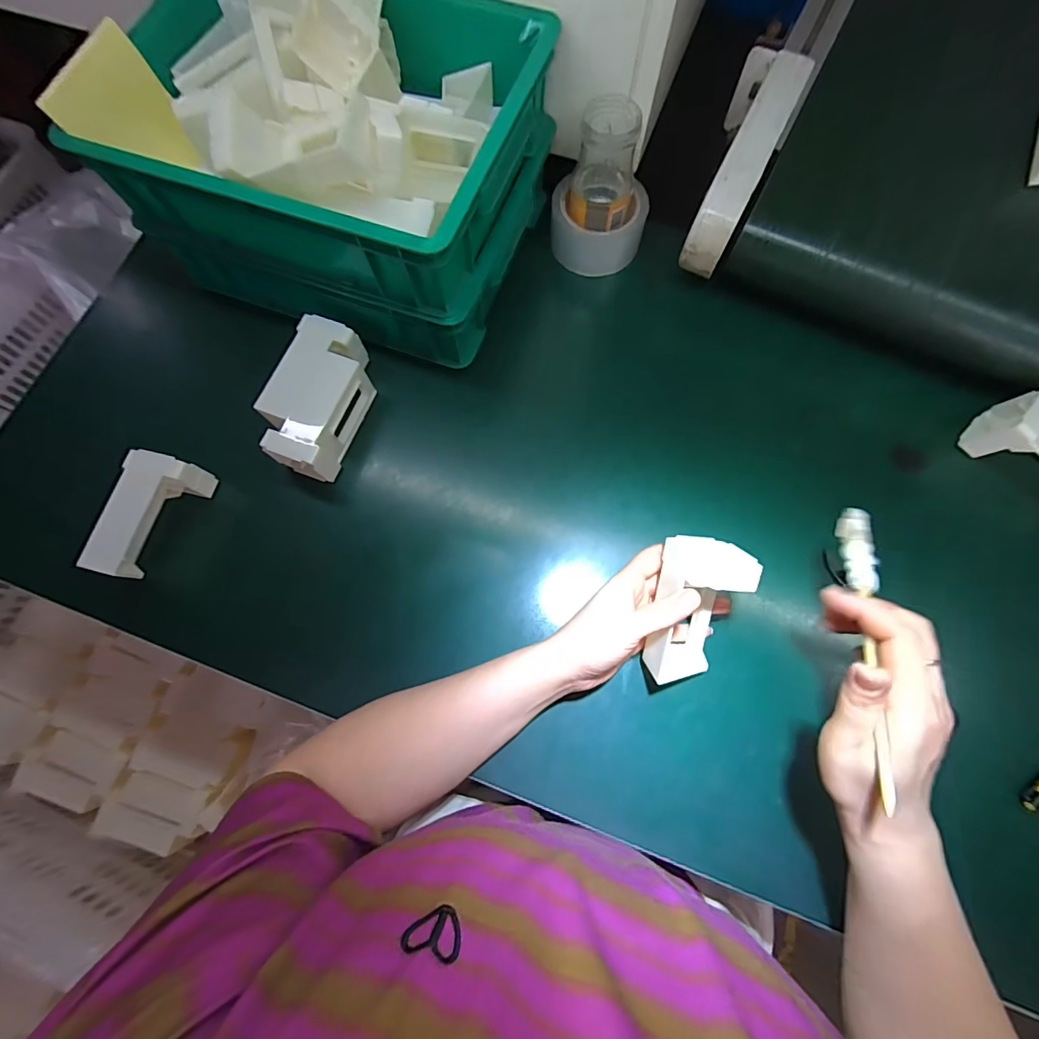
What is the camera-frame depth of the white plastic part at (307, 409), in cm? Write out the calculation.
Edge pixels: (347, 327), (282, 465)
Actual size across the view ~ 14.5 cm
Size in pixels = sqrt((347 - 282)**2 + (465 - 327)**2) = 153 px
Focal length ~ 460 px
Depth = focal length * actual size / size in pixels = 460 * 14.5 / 153 = 43.6 cm
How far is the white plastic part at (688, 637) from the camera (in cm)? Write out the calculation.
Edge pixels: (704, 536), (674, 683)
Actual size across the view ~ 11.5 cm
Size in pixels = sqrt((704 - 674)**2 + (683 - 536)**2) = 150 px
Depth = focal length * actual size / size in pixels = 460 * 11.5 / 150 = 35.3 cm
